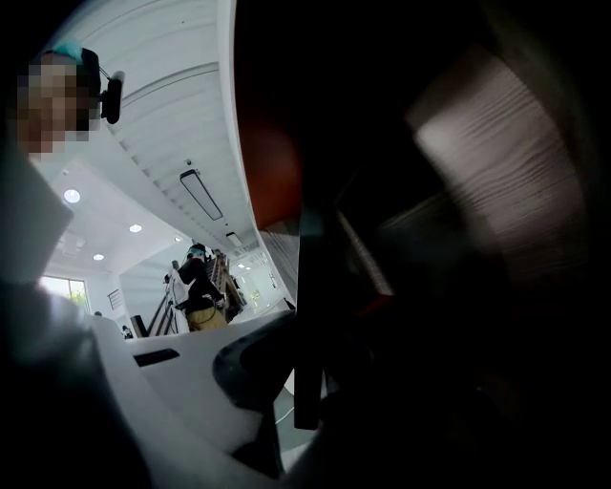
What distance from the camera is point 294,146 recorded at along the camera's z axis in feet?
0.341

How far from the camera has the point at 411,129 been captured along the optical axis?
8.8 cm

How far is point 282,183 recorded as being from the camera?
145mm

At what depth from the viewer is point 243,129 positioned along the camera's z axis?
0.070 m

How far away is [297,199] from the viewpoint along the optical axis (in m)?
0.194

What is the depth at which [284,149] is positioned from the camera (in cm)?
10.2

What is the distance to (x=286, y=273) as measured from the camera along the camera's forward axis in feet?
0.732
